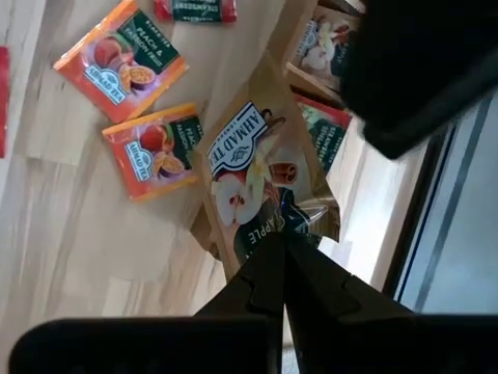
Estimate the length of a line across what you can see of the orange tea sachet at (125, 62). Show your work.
Real size ~ 7.4 cm
Edges: (88, 97), (159, 32)
Size in pixels = sqrt((159 - 88)**2 + (97 - 32)**2) = 96 px
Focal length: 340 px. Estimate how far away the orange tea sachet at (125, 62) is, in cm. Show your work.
Distance = focal length * real size / size in pixels = 340 * 7.4 / 96 = 26.2 cm
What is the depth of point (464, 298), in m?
1.930
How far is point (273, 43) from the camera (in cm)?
29.4
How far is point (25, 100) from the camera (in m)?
0.238
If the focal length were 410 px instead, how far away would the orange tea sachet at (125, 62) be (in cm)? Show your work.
Distance = focal length * real size / size in pixels = 410 * 7.4 / 96 = 31.6 cm
